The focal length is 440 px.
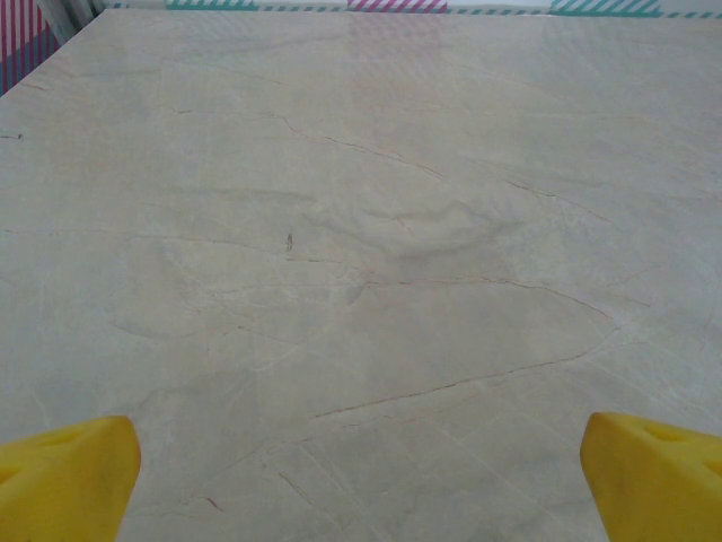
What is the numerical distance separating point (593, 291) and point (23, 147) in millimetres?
323

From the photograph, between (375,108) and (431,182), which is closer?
(431,182)

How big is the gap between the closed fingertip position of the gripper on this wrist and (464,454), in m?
0.066

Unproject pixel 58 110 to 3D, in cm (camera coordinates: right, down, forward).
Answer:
(-19.8, -10.8, 29.3)

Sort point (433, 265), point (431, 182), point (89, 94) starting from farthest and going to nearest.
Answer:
point (89, 94) → point (431, 182) → point (433, 265)

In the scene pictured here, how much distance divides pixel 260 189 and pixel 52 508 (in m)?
0.182

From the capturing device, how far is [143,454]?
0.147 meters

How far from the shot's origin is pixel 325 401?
157 mm

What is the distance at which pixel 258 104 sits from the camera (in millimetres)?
288

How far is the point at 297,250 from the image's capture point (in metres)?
0.203

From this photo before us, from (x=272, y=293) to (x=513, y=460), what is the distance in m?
0.111

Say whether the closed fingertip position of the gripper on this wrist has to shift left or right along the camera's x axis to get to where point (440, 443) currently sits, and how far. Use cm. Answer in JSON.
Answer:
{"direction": "right", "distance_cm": 2.8}

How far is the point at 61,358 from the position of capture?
171 millimetres

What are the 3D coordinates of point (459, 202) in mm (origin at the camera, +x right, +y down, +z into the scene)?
(52, -35, 220)

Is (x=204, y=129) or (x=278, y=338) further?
(x=204, y=129)

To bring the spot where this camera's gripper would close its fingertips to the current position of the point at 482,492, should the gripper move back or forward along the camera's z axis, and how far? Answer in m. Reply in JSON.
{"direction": "forward", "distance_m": 0.043}

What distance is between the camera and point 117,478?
0.283ft

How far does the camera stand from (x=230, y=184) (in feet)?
0.773

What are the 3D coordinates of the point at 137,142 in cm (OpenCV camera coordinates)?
(-13.1, -7.8, 26.4)

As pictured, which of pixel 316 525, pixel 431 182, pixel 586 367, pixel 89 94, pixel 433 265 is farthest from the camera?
pixel 89 94

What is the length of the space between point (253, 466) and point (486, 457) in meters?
0.076

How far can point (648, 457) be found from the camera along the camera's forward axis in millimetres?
73

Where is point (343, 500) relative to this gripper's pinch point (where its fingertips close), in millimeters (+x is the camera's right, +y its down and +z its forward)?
(-4, 35, 43)

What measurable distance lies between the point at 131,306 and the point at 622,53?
36.0 cm

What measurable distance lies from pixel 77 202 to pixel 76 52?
19.6 cm

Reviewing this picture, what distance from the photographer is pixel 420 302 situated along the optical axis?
0.598 ft

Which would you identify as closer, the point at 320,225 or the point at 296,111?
the point at 320,225
